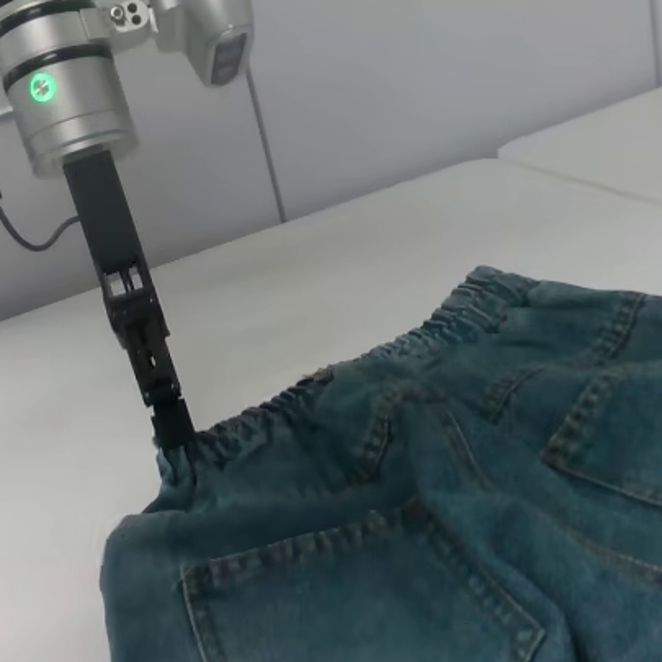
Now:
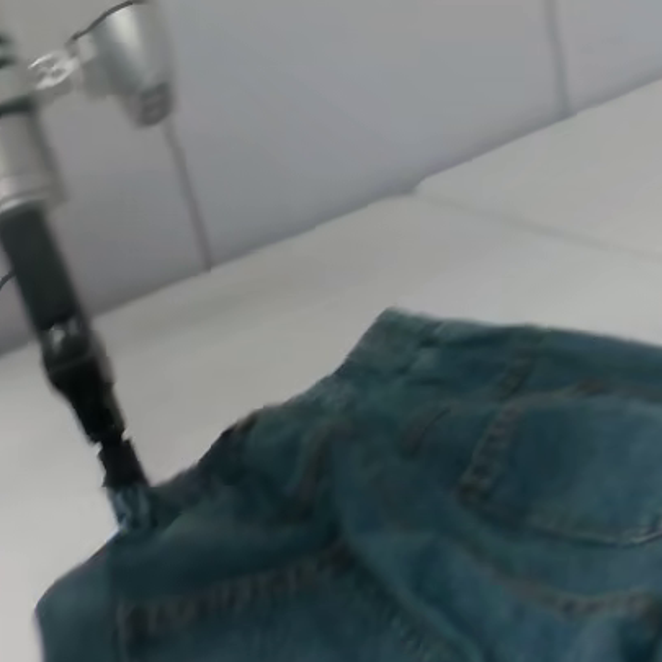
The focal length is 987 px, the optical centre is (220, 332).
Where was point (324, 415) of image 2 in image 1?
[402, 371]
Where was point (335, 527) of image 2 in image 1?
[411, 482]
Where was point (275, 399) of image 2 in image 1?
[347, 357]
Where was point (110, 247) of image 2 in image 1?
[186, 194]
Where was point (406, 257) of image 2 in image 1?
[492, 220]
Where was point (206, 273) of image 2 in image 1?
[281, 227]
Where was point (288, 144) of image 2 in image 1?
[375, 98]
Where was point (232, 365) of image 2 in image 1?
[306, 318]
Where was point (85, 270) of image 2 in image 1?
[159, 216]
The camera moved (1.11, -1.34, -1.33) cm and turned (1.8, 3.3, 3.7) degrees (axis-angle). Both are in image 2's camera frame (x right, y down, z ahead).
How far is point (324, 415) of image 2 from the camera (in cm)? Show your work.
Same point in image 1: (402, 371)
Lens distortion: small
Corrected for the turn = (402, 371) rotated by (-1.8, -3.3, -3.7) degrees = (347, 392)
Shift in x = 347 - 324 = 23 px
Pixels from centre = 347 - 220 = 127 px
Depth = (focal length * move right - pixels from centre * move ahead) / shift = (987 * 1.11 - 127 * (-1.33)) / 23 = (1095.57 - (-168.91)) / 23 = 1264.48 / 23 = 55.0 cm
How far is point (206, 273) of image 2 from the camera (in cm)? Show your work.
Same point in image 1: (281, 227)
Lens distortion: small
Corrected for the turn = (281, 227) rotated by (-1.8, -3.3, -3.7) degrees = (218, 257)
Shift in y = 257 - 273 = -16 px
Pixels from centre = 257 - 332 = -75 px
Depth = (focal length * move down - pixels from centre * move ahead) / shift = (987 * (-1.34) - (-75) * (-1.33)) / (-16) = (-1322.58 - 99.75) / (-16) = -1422.33 / (-16) = 88.9 cm
